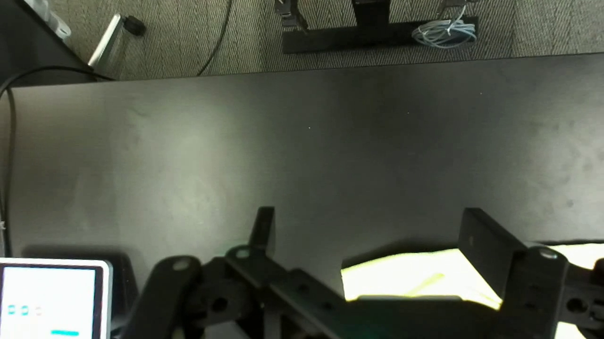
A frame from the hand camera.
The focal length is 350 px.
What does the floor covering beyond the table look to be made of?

Woven carpet

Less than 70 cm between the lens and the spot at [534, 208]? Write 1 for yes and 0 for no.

1

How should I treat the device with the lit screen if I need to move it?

Lift it by its edges and avoid pressing on the screen.

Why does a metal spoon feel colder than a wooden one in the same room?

Metal conducts heat away from your hand faster than wood does.

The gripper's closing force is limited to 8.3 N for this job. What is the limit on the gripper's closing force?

The closing force is limited to 8.3 N.

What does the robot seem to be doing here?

It seems to be reaching over a dark table to handle a pale yellow cloth-like item.

